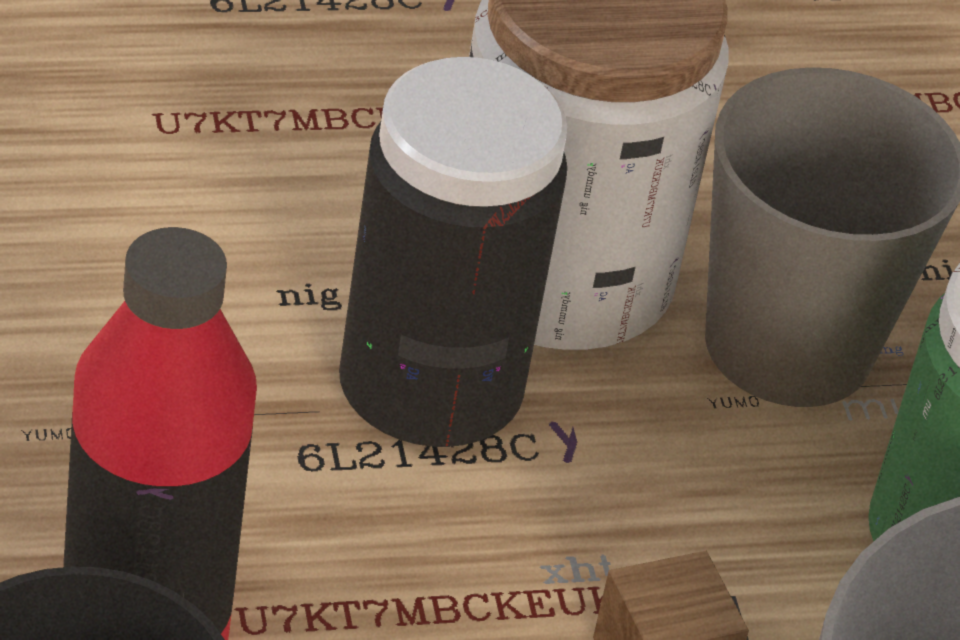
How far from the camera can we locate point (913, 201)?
1199 millimetres

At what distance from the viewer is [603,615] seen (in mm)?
1105

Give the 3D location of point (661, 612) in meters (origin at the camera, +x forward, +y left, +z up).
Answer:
(1.082, -0.059, -0.096)

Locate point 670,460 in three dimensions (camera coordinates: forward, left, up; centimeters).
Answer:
(118.1, -6.8, -5.0)

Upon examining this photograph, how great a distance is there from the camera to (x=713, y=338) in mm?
1211

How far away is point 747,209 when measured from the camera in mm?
1143

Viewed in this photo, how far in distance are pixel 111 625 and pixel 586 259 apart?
10.21 inches

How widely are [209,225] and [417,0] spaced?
163 millimetres

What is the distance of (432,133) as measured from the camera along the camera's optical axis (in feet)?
3.571

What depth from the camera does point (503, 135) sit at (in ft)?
3.583

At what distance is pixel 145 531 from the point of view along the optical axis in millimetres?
1022

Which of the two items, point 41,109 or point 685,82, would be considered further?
point 41,109

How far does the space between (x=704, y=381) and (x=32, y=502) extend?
0.252 m

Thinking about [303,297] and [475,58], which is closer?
[475,58]

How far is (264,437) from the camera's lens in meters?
1.164

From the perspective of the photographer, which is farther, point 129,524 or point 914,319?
point 914,319
